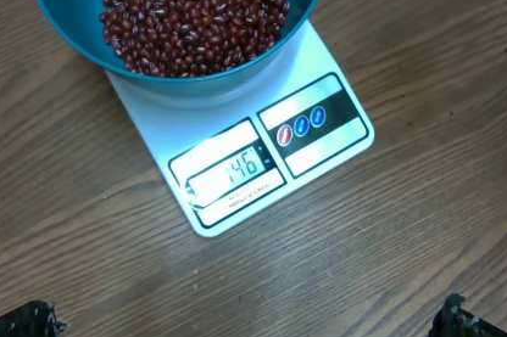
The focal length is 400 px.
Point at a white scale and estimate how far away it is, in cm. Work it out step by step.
Position in the image: (244, 142)
Edge pixels: (155, 158), (334, 59)
Span in the image = √((334 − 155)² + (158 − 59)²) = 205 px
Actual span ≈ 15.2 cm
Depth = focal length × actual span ÷ span in the image = 400 × 15.2 ÷ 205 = 29.7 cm
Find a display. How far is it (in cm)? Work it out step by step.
Position in the image: (241, 167)
Edge pixels: (194, 194), (258, 158)
Span in the image = √((258 − 194)² + (194 − 158)²) = 73 px
Actual span ≈ 5.3 cm
Depth = focal length × actual span ÷ span in the image = 400 × 5.3 ÷ 73 = 29.0 cm
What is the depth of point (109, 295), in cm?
28.5
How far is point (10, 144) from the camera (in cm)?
30.1
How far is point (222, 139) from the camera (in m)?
0.286
